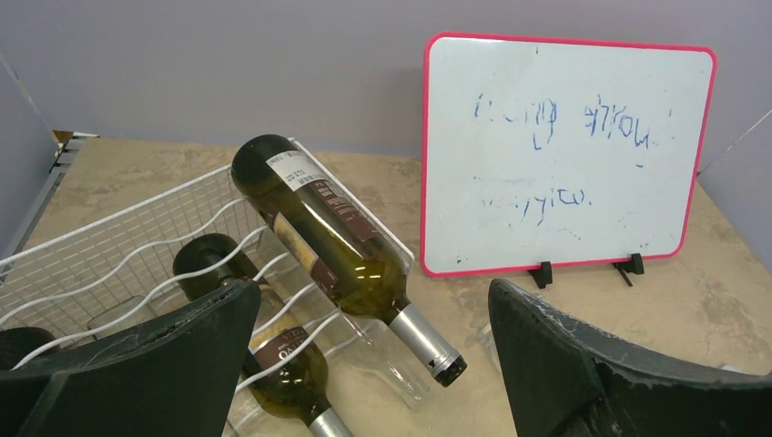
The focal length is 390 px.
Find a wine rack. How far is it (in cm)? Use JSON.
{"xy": [100, 268], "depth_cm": 46.6}
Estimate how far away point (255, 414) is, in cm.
39.7
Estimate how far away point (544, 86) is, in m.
0.487
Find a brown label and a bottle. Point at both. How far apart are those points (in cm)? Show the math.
Brown label: pixel (271, 352), depth: about 36.1 cm
Bottle: pixel (339, 246), depth: about 33.5 cm
Gap across the image: about 12.0 cm
Depth gap = 36.1 - 33.5 = 2.6 cm
Straight-line distance = sqrt(gap across the image^2 + depth gap^2) = sqrt(12.0^2 + 2.6^2) = 12.3 cm
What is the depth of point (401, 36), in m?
0.522
